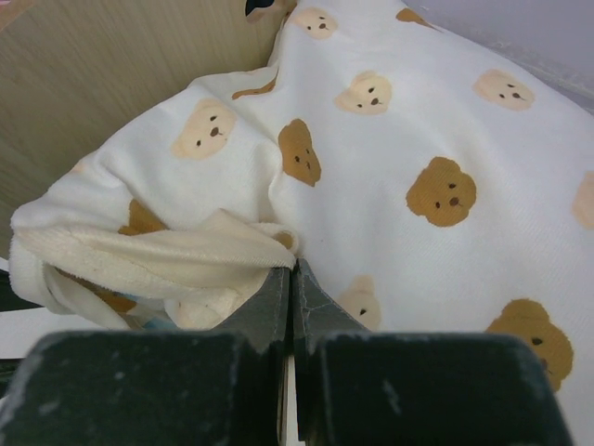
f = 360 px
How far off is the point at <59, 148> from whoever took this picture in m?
0.242
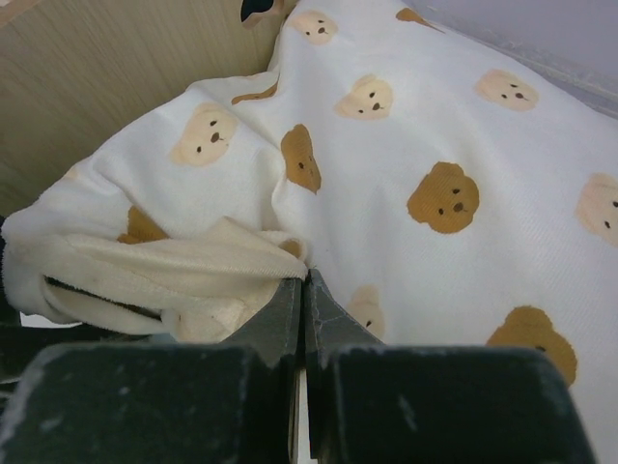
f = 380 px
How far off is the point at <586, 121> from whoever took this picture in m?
0.200
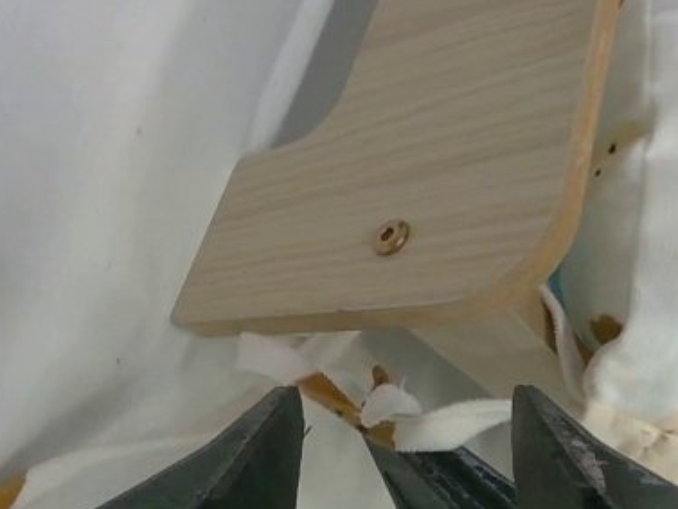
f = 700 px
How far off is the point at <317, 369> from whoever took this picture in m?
0.210
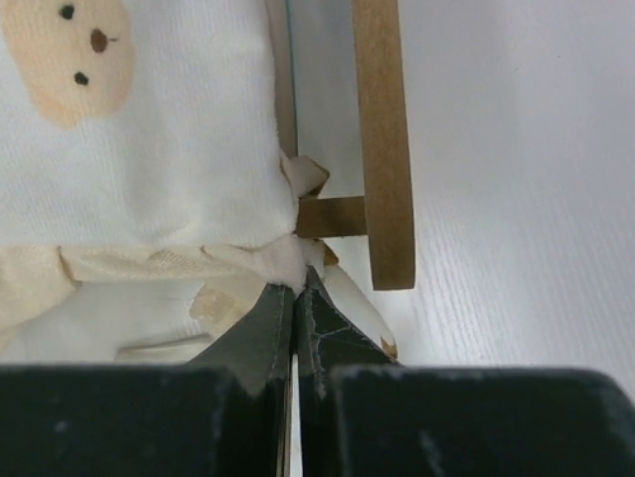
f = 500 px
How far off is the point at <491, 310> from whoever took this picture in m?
0.267
